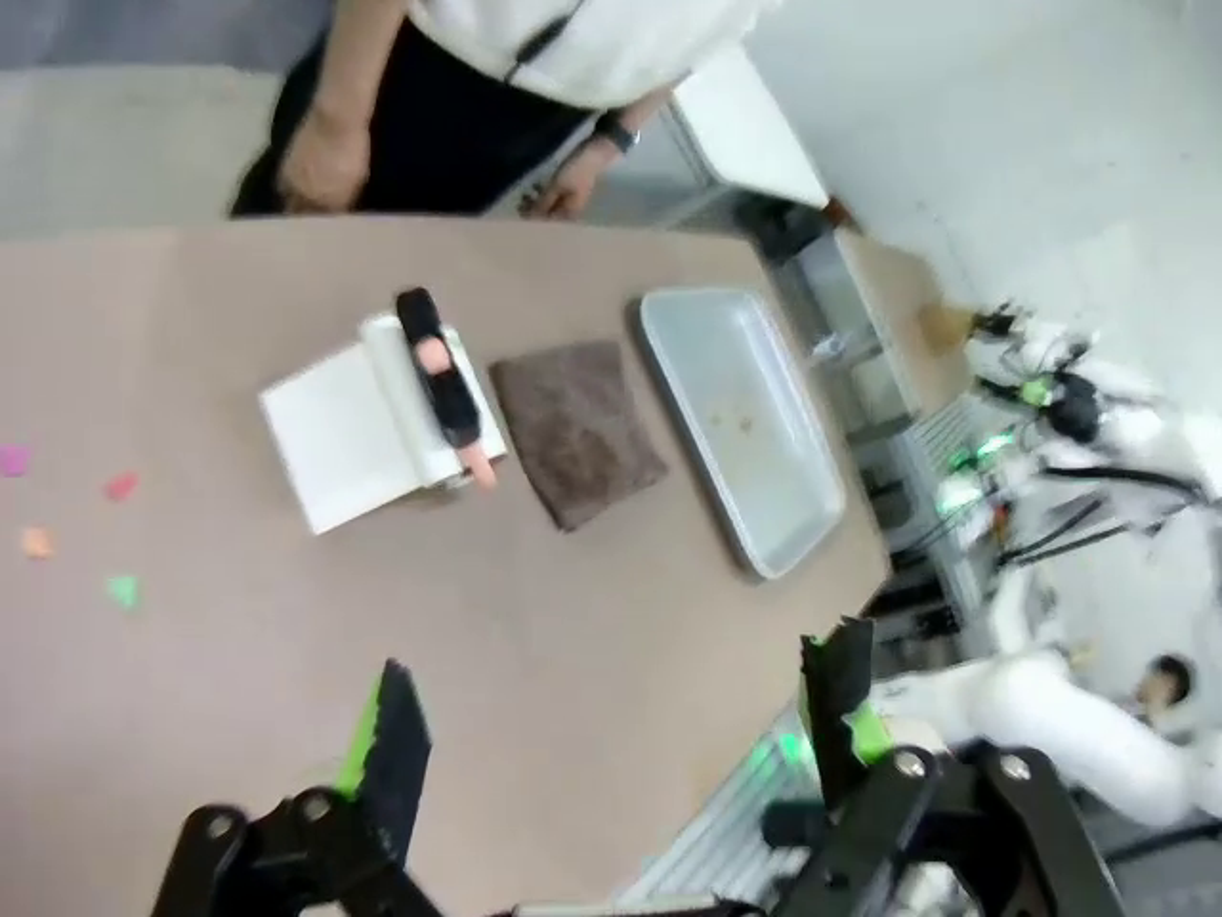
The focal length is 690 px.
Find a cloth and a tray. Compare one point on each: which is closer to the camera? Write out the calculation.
Cloth: at (587, 457), depth ≈ 62.3 cm
Tray: at (732, 381), depth ≈ 88.4 cm
Depths: 62.3 < 88.4
Answer: cloth
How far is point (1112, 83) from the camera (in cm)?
261.8
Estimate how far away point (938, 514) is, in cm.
194.7
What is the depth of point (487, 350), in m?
0.590
